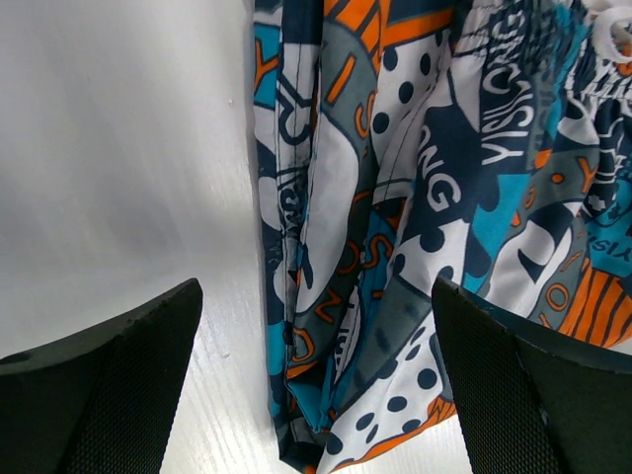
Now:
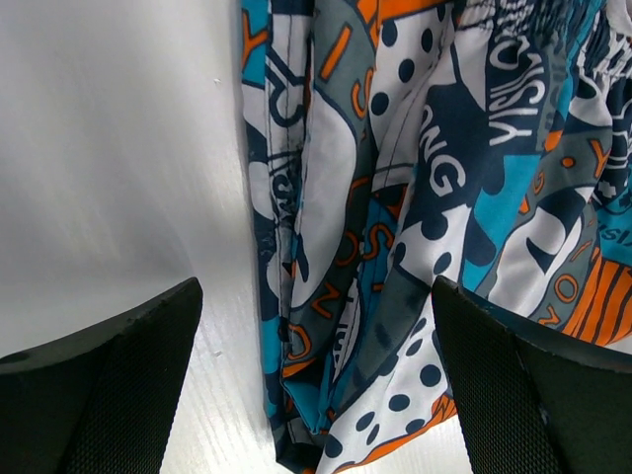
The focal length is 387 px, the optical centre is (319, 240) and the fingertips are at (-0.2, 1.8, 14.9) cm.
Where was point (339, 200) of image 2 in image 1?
[342, 213]
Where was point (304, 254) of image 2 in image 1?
[309, 263]
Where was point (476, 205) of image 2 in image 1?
[474, 221]
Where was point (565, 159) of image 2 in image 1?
[554, 175]
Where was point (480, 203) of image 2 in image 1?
[477, 220]
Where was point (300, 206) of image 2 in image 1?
[306, 219]
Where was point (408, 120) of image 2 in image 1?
[407, 139]
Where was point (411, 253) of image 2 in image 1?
[410, 264]
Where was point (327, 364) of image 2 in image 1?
[329, 367]
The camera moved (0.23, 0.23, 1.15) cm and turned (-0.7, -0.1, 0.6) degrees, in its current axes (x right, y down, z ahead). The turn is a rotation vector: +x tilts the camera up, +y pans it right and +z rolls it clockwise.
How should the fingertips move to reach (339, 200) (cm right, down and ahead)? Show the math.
Same point in image 1: (342, 213)
Lens distortion: small
With the camera's turn undone = (342, 213) rotated by (0.7, 0.1, -0.6) degrees = (342, 208)
Disparity in y = 208 − 200 = 8 px, too small to triangulate
Depth ≈ 15.8 cm
Right of the camera = (x − centre x) × depth ÷ focal length = (339 − 319) × 15.8 ÷ 387 = 0.8 cm
Down from the camera = (y − centre y) × depth ÷ focal length = (200 − 240) × 15.8 ÷ 387 = -1.6 cm
From the fingertips = (right, down, depth) − fingertips = (0.8, -1.6, 15.8) − (-0.2, 1.8, 14.9) = (1.0, -3.4, 0.9) cm
If I closed now, would that point be between the fingertips? no
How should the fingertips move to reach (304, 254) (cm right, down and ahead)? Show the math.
Same point in image 1: (309, 263)
Lens distortion: small
With the camera's turn undone = (309, 263) rotated by (0.7, 0.1, -0.6) degrees = (310, 258)
Disparity in x = 310 − 304 = 6 px, too small to triangulate
Depth ≈ 16.0 cm
Right of the camera = (x − centre x) × depth ÷ focal length = (304 − 319) × 16.0 ÷ 387 = -0.6 cm
Down from the camera = (y − centre y) × depth ÷ focal length = (254 − 240) × 16.0 ÷ 387 = 0.6 cm
From the fingertips = (right, down, depth) − fingertips = (-0.6, 0.6, 16.0) − (-0.2, 1.8, 14.9) = (-0.4, -1.2, 1.1) cm
If I closed now, would that point be between the fingertips? no
